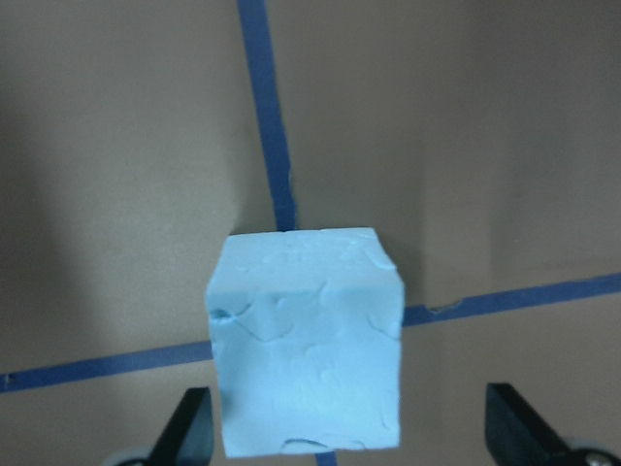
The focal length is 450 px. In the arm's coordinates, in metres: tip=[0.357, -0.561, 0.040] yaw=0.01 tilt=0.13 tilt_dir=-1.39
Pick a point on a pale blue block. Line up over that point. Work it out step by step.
Pale blue block: pixel (305, 305)
Going straight down, the gripper lands at: (345, 395)
Offset right in the picture ~ -0.014 m
Offset up in the picture ~ 0.041 m
Picture right, in the arm's axes = (cos(yaw), sin(yaw)) = (cos(0.01), sin(0.01)) = (1.000, 0.010)
Picture up, in the arm's axes = (-sin(yaw), cos(yaw)) = (-0.010, 1.000)
Move = offset right * picture right + offset up * picture up = -0.014 * (1.000, 0.010) + 0.041 * (-0.010, 1.000) = (-0.014, 0.041) m
Target = tip + move = (0.357, -0.561) + (-0.014, 0.041) = (0.343, -0.520) m
Distance to move = sqrt((-0.014)**2 + 0.041**2) = 0.043 m
Lined up to begin with (within 0.02 m)? 0.043 >= 0.02, so no
